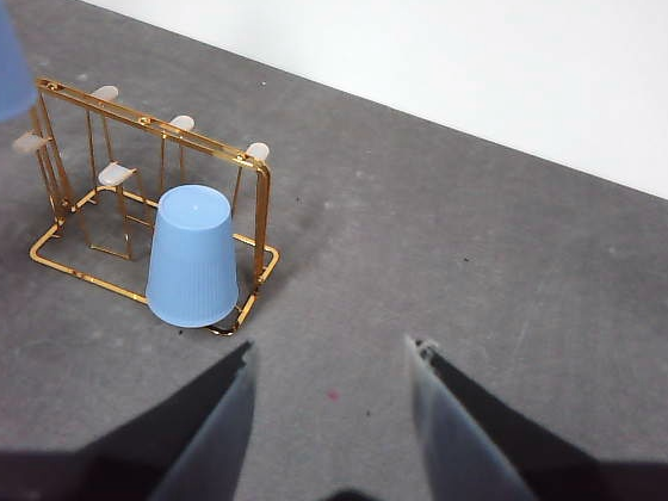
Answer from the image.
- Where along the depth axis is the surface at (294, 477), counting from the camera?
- 44.8 cm
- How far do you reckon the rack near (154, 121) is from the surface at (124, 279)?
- 18.0 cm
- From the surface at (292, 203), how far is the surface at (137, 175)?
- 18.7 cm
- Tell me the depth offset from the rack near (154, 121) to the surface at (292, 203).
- 22.2 cm
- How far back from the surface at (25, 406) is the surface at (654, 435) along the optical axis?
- 9.2 cm
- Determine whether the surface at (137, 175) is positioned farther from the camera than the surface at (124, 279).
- yes
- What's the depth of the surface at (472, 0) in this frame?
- 72.5 cm
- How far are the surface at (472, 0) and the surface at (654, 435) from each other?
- 57.3 cm
